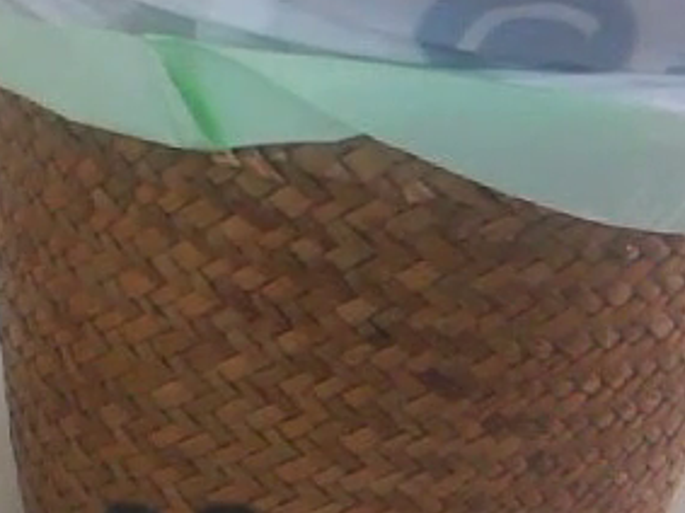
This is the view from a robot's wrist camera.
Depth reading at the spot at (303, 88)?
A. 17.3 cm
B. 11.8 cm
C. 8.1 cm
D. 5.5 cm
A. 17.3 cm
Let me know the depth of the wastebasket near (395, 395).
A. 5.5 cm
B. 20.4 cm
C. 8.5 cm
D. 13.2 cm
B. 20.4 cm
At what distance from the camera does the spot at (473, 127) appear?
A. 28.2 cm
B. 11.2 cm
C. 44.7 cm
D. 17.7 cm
D. 17.7 cm
